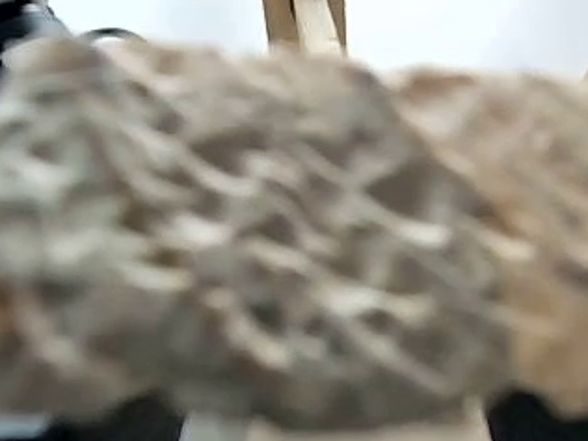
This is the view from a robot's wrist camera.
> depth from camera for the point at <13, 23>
Approx. 0.23 meters.
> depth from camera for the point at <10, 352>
Approx. 0.05 meters.
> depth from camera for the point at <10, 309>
Approx. 0.05 meters.
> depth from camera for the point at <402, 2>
Approx. 0.43 meters.
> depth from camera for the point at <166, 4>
Approx. 0.40 meters.
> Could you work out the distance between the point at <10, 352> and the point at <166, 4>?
Approx. 0.39 meters.
